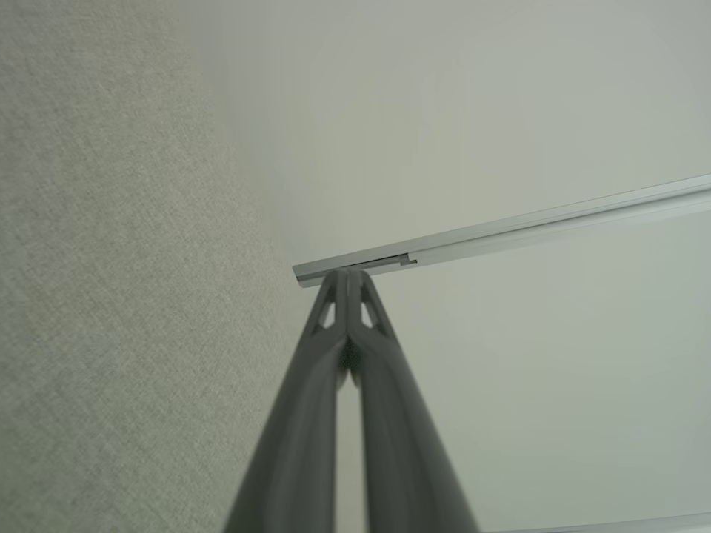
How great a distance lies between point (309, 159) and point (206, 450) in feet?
1.775

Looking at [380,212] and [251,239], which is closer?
[251,239]

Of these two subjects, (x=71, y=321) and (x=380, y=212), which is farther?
(x=380, y=212)

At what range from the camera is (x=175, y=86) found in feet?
0.916

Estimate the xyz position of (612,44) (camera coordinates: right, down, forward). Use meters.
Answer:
(0.400, -0.345, 0.536)

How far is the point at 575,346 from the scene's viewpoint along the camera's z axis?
813 mm

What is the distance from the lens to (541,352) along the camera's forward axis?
82.9 centimetres

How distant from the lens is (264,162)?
2.209 ft

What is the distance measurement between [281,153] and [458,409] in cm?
74.9

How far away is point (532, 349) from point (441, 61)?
640 mm

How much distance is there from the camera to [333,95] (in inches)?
23.99

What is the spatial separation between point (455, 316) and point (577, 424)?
0.462m

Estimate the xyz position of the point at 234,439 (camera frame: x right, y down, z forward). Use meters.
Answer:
(-0.081, 0.117, 0.247)

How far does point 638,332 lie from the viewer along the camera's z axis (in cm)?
77.8

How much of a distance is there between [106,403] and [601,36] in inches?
29.30

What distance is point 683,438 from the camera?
845mm

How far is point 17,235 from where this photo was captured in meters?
0.145

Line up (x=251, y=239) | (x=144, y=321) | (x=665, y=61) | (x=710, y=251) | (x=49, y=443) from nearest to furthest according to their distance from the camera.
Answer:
(x=49, y=443) → (x=144, y=321) → (x=251, y=239) → (x=665, y=61) → (x=710, y=251)

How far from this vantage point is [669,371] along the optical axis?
79.9cm

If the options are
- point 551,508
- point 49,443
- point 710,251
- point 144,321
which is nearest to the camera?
point 49,443

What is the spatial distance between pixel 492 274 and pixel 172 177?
25.89 inches

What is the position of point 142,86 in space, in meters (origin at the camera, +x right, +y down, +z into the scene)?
(-0.144, -0.122, 0.239)

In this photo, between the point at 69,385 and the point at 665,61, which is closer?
the point at 69,385
